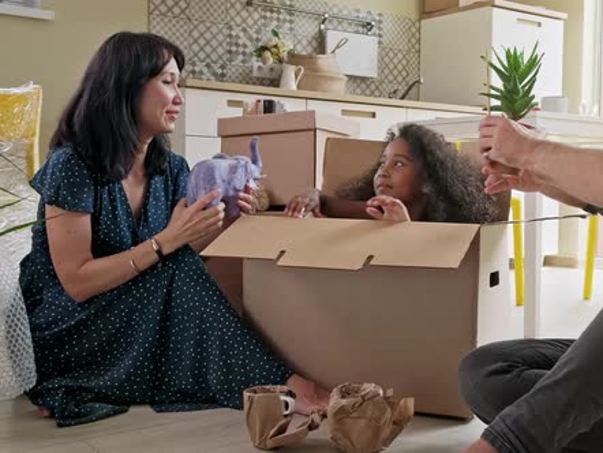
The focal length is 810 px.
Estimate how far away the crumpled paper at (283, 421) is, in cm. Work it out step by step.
Opposite edges: (244, 418), (323, 418)
Real size ≈ 15.5 cm
Size in the image = 323 − 244 = 79 px
Distance = focal length × real size / size in the image = 810 × 15.5 / 79 = 158.9 cm
